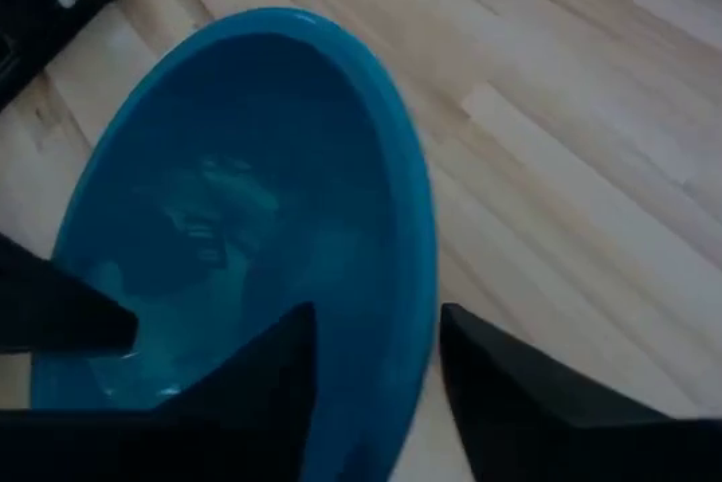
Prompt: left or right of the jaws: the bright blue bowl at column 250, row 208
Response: left

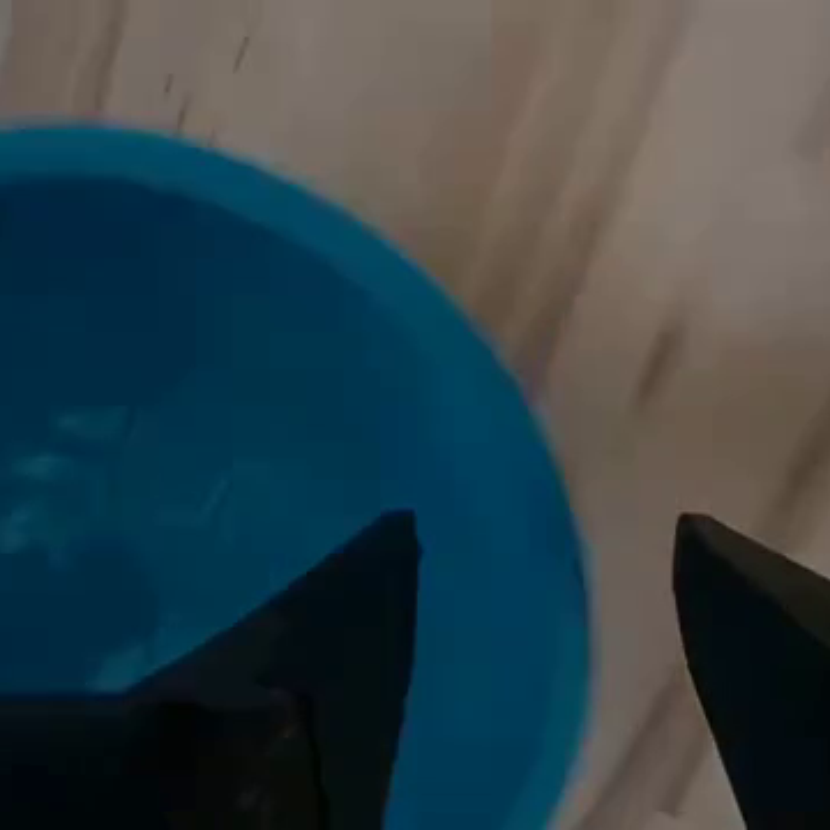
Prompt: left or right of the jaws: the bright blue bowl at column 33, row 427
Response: left

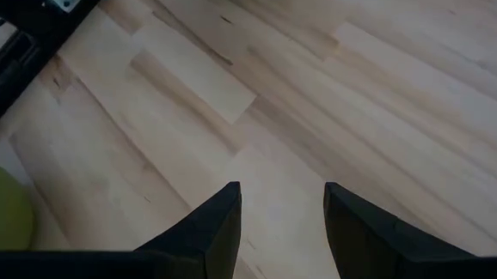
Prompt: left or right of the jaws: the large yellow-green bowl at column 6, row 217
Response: left

